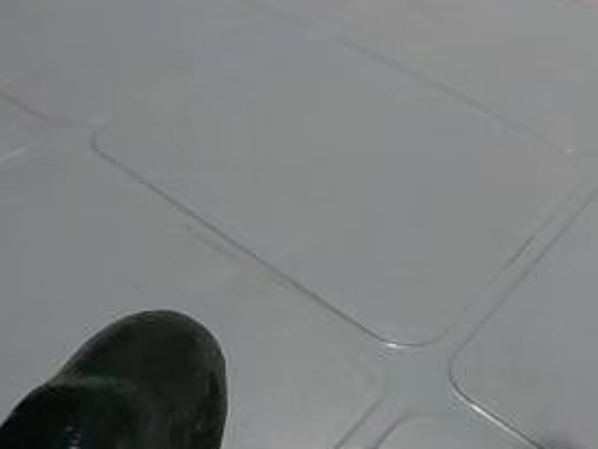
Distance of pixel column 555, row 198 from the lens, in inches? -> Close to 9.0 inches.
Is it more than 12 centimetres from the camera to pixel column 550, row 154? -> Yep
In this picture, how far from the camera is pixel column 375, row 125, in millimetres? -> It's about 255 millimetres away.
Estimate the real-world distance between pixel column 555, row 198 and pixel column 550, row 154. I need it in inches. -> Estimated: 1.0 inches.
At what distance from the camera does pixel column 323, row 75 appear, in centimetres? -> 28.3 centimetres.
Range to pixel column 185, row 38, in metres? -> 0.298 metres from the camera.
